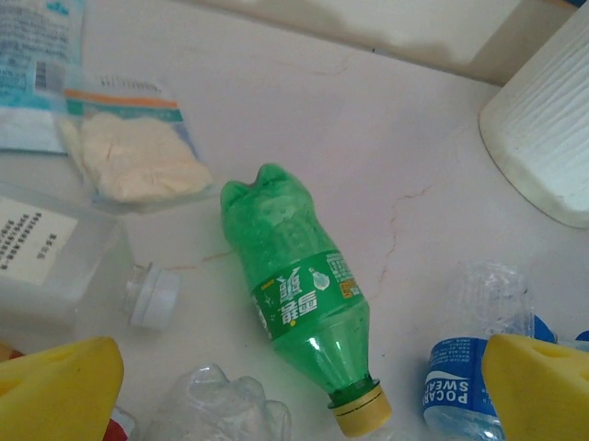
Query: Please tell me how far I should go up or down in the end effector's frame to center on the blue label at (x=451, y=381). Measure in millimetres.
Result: Go 109 millimetres down.
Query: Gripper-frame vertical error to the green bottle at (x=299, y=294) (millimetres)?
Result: It's 45 millimetres down.
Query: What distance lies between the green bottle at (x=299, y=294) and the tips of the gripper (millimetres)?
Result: approx 96 millimetres
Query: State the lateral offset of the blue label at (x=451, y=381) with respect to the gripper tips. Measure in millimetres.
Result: 92 millimetres to the right, more or less.
